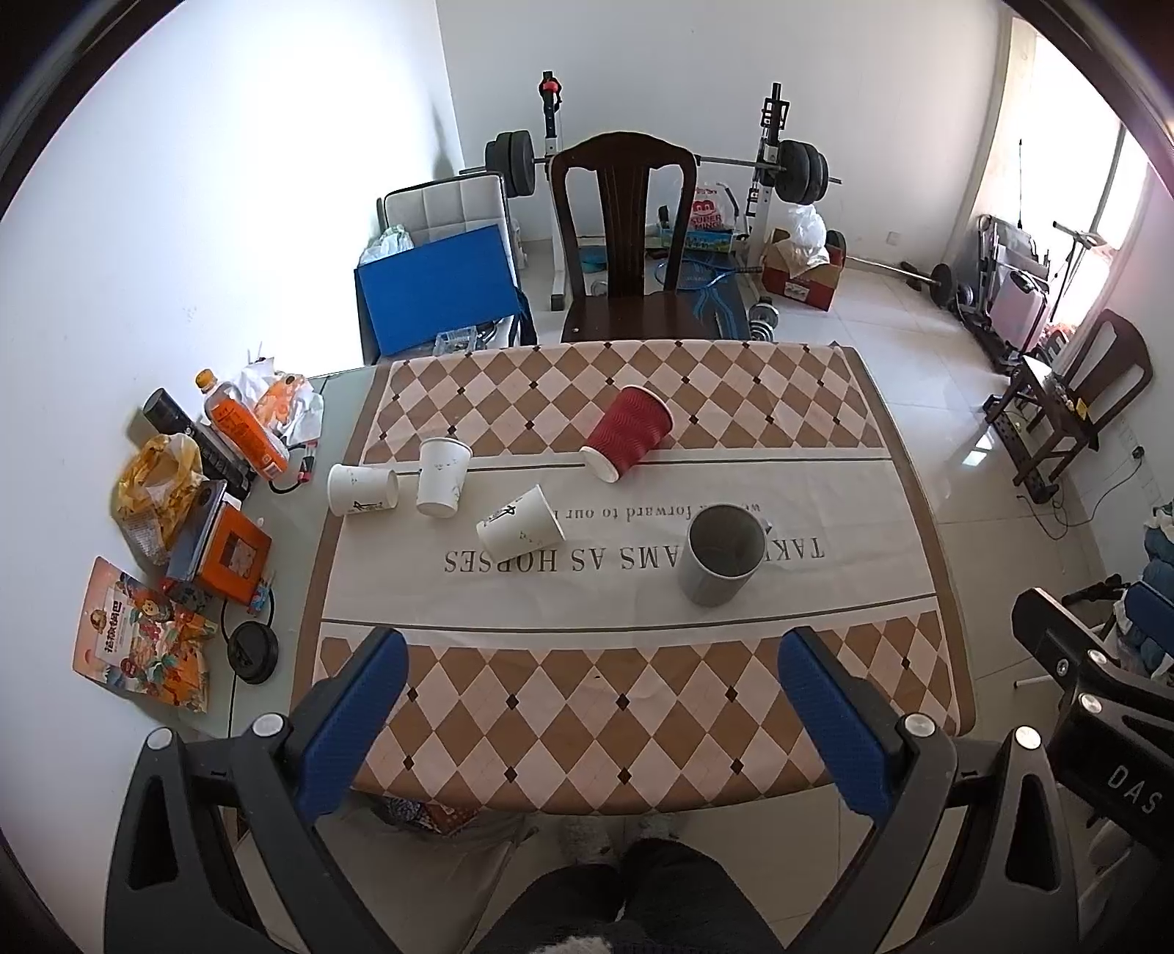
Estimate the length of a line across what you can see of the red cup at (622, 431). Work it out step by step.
Actual size ≈ 7.4 cm
Edge pixels: (603, 414), (646, 453)
Size in pixels = √((646 - 603)² + (453 - 414)²) = 58 px
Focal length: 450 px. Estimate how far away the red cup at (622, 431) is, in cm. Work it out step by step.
Distance = focal length · actual size / size in pixels = 450 · 7.4 / 58 = 57.4 cm
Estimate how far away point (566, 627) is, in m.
0.500
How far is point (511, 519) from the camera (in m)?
0.507
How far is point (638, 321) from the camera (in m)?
1.282
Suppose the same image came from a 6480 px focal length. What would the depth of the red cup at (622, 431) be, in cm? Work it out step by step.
Distance = focal length · actual size / size in pixels = 6480 · 7.4 / 58 = 826.8 cm
